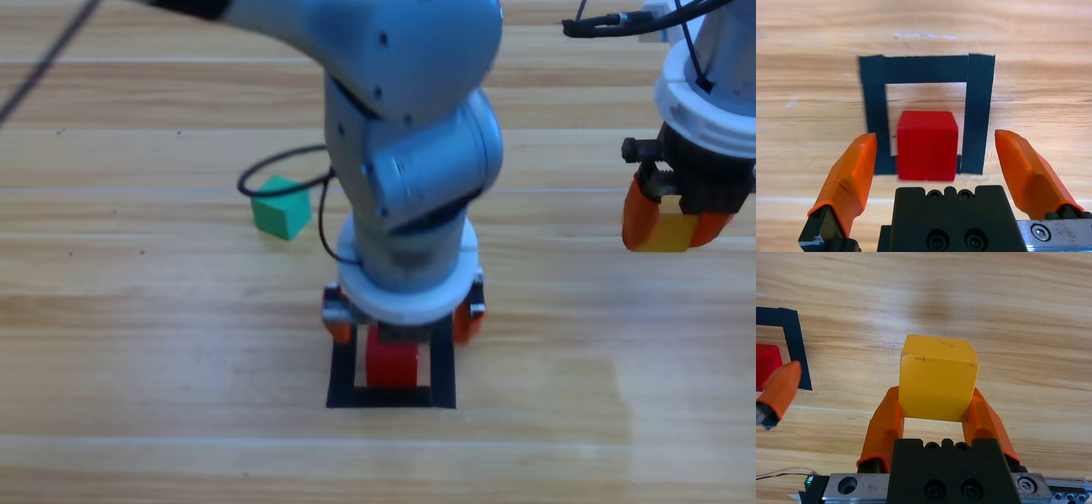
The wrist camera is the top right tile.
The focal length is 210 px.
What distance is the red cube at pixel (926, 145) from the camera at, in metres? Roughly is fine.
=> 0.13
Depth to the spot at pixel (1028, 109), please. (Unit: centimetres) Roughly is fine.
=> 17
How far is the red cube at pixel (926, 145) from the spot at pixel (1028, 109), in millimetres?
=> 92
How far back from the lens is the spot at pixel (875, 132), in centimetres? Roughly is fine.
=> 18
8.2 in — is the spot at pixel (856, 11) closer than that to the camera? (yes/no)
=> Yes.
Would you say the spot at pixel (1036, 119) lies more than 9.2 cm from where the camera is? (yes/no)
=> Yes.
